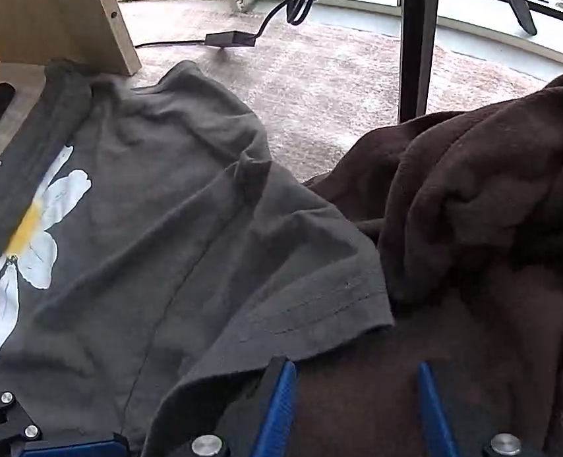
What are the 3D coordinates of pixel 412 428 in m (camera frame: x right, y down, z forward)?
(0.040, 0.063, 0.112)

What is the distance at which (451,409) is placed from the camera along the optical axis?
83mm

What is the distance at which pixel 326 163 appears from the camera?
0.277 m

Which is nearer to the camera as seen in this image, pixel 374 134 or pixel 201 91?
pixel 374 134

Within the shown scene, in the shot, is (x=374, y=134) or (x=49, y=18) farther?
(x=49, y=18)

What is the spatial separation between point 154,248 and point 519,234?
0.777 feet

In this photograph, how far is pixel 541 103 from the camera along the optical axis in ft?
0.354

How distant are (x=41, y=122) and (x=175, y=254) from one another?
27.9 centimetres

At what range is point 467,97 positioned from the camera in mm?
267

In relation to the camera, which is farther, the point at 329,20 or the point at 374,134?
the point at 329,20

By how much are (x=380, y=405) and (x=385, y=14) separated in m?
0.340

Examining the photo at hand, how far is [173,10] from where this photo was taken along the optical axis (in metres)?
0.451

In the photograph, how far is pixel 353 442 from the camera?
116 mm

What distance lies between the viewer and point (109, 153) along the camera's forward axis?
35.3 cm

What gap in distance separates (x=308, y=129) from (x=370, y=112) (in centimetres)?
4.7

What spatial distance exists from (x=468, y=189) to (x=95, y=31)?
42.5 centimetres

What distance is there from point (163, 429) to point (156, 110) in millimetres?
288

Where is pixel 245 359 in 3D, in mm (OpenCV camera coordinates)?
(-13, 44, 133)

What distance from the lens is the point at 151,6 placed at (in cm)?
47.7

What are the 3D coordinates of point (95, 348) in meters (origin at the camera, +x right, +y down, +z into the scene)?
(-0.140, 0.083, 0.269)

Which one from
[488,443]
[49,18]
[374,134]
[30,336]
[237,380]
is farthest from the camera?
[49,18]

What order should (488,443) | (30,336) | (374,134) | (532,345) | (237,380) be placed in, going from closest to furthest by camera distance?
1. (488,443)
2. (532,345)
3. (237,380)
4. (374,134)
5. (30,336)

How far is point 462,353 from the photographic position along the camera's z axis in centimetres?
11.9
